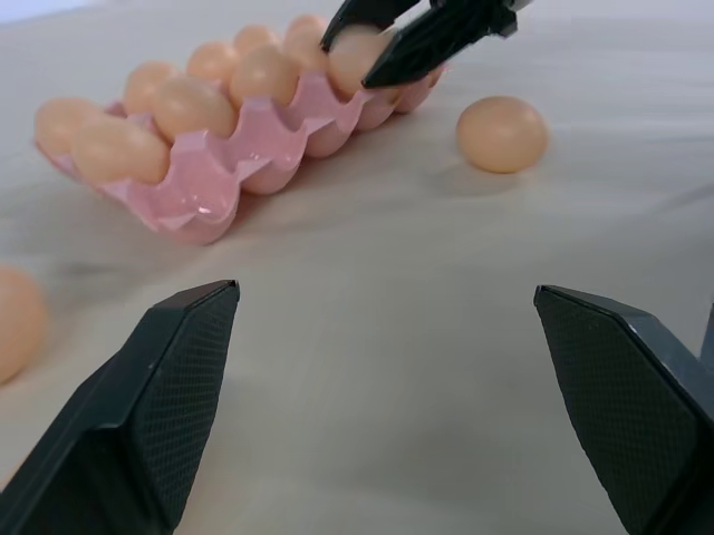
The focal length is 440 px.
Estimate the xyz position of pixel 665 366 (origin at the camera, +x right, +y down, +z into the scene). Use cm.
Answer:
(4.6, 1.4, 6.4)

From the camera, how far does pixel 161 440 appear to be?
0.06 m

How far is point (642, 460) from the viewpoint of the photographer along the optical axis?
2.60 inches

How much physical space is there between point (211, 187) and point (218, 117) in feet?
0.13

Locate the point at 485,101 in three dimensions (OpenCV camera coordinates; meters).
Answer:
(0.067, -0.087, 0.226)

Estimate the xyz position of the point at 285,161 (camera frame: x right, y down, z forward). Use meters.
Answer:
(-0.036, -0.054, 0.220)

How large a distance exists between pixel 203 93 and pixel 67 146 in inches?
2.90

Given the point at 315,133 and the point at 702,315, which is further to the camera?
the point at 315,133

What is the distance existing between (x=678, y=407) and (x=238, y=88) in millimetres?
238

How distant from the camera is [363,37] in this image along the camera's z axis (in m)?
0.24

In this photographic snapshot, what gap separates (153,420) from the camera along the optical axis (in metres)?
0.06

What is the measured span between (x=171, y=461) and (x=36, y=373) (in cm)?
11.9

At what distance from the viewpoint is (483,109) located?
0.738ft

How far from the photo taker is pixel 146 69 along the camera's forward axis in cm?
23.5

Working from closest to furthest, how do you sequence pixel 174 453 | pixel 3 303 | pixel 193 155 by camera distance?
pixel 174 453
pixel 3 303
pixel 193 155

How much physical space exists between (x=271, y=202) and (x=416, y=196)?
75mm

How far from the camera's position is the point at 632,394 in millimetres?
68

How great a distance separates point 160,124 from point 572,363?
0.694ft

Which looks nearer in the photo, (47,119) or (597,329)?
(597,329)

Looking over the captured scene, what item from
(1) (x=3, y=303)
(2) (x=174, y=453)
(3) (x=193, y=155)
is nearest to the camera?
(2) (x=174, y=453)

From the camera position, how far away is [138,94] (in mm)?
232

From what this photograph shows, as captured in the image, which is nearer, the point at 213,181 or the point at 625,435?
the point at 625,435

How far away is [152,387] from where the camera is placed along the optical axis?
0.06 m
